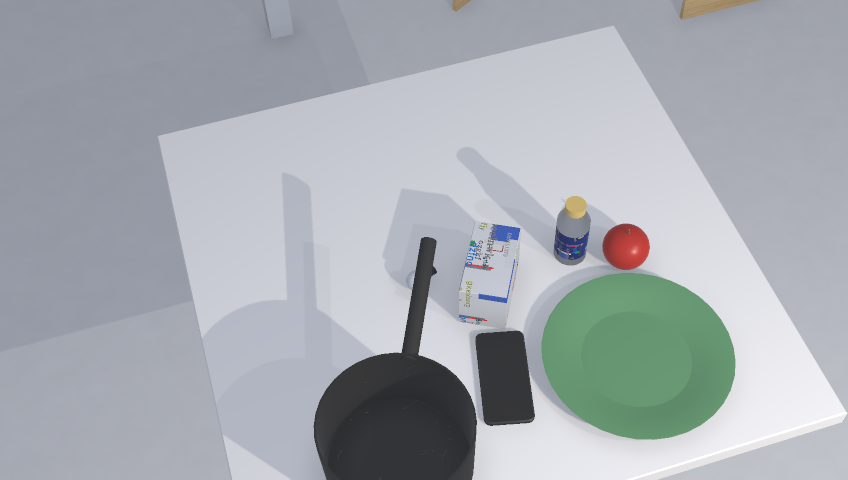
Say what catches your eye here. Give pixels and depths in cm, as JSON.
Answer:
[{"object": "box", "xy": [489, 275], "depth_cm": 149.9}, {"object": "phone", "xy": [504, 378], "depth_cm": 148.5}]

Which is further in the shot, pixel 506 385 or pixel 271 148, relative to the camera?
pixel 271 148

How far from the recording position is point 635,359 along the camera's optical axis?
150.1 centimetres

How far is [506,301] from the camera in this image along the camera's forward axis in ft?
4.862

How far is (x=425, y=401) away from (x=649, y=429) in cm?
29.8

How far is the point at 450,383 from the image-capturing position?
139.0 cm

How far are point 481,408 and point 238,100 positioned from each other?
5.658 feet

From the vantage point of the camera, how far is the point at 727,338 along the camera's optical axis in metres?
1.498

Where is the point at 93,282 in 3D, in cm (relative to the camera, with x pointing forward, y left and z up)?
(263.0, 79.8, -10.3)

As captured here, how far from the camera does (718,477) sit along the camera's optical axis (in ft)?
7.494

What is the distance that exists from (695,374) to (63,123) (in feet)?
6.714

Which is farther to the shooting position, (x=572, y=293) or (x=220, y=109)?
(x=220, y=109)

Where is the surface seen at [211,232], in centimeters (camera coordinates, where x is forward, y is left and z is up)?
(165.9, 32.4, 1.1)

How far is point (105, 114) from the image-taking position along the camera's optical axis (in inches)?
116.44

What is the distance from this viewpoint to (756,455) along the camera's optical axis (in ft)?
7.581

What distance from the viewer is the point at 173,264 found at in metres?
2.654

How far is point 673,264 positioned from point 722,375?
7.83 inches
